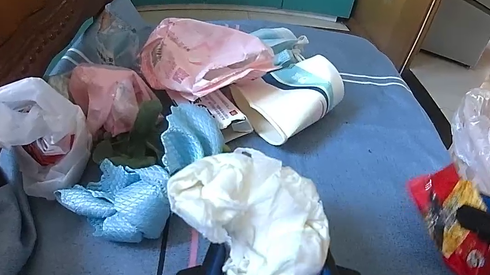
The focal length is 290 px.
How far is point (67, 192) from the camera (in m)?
0.151
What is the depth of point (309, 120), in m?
0.225
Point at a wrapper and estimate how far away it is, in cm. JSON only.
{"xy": [450, 220], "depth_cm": 16.1}
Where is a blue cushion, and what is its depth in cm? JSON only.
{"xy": [363, 154], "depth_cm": 24.2}
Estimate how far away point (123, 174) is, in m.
0.161
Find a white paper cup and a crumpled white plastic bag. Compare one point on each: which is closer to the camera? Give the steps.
White paper cup: pixel (292, 103), depth ≈ 22.1 cm
Crumpled white plastic bag: pixel (255, 220), depth ≈ 10.1 cm
Comparison: 10.1 < 22.1
Closer to the camera: crumpled white plastic bag
